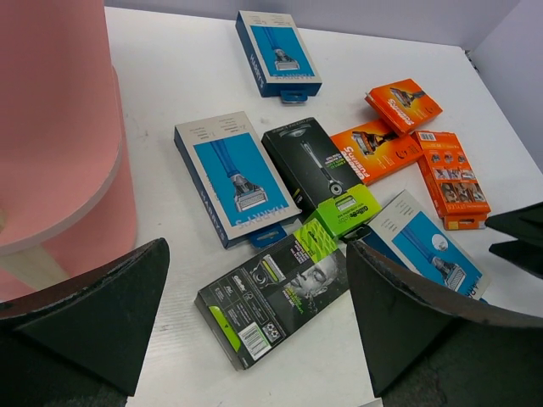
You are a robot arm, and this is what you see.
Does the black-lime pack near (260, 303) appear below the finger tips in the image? yes
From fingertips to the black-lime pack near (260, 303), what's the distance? 24.0 cm
